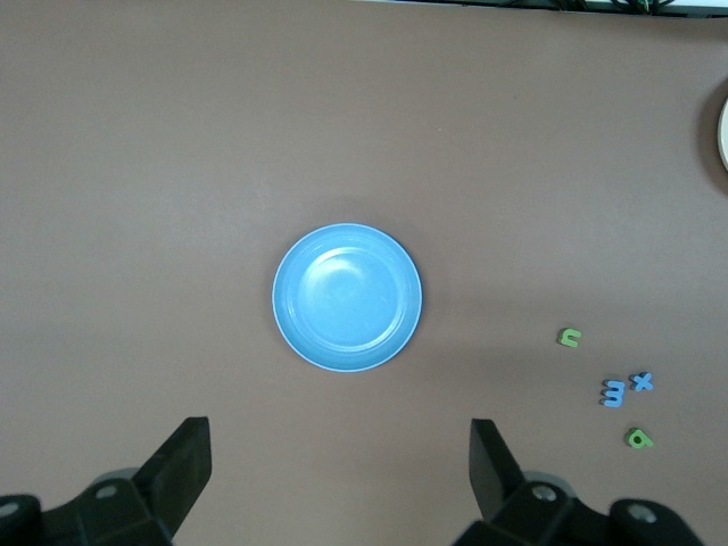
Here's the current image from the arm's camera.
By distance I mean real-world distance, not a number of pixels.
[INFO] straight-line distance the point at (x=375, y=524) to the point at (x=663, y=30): 0.796 m.
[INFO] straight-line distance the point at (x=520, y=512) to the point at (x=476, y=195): 0.547 m.
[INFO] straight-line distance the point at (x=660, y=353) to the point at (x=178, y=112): 0.752 m.
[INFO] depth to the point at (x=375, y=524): 0.631 m.
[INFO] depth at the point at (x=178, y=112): 0.604 m.
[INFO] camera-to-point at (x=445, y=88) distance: 0.600 m.
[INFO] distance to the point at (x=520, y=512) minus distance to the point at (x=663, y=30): -0.496 m.
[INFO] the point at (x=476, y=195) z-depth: 0.606 m.
